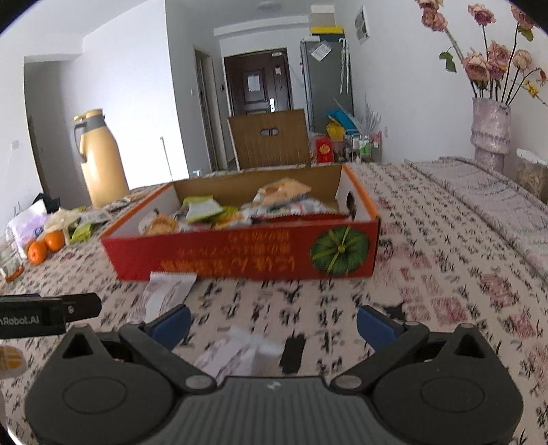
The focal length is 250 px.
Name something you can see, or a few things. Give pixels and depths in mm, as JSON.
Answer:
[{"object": "white snack packet", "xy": [167, 294], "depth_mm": 244}]

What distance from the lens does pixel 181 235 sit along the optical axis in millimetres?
247

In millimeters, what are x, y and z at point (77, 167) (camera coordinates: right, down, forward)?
(-2813, -1140, 2691)

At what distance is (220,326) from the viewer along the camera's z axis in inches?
8.88

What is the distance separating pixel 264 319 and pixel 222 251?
80 mm

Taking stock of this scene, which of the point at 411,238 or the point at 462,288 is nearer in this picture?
the point at 462,288

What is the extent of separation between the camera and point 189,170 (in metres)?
2.766

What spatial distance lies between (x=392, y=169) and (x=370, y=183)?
0.527 ft

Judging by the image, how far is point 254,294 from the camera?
0.258 metres

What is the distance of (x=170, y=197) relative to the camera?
1.455 ft

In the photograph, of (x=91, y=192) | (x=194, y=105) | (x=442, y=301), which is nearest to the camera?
(x=442, y=301)

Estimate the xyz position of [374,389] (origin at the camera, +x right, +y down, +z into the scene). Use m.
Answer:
(0.024, 0.035, 0.052)

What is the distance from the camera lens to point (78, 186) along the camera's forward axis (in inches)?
111.85

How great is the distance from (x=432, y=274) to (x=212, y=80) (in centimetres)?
430.3

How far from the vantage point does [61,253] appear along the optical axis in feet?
1.343

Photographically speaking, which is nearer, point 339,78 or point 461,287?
point 461,287

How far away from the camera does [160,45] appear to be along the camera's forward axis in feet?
6.340

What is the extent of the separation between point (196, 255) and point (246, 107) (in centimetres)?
476.4
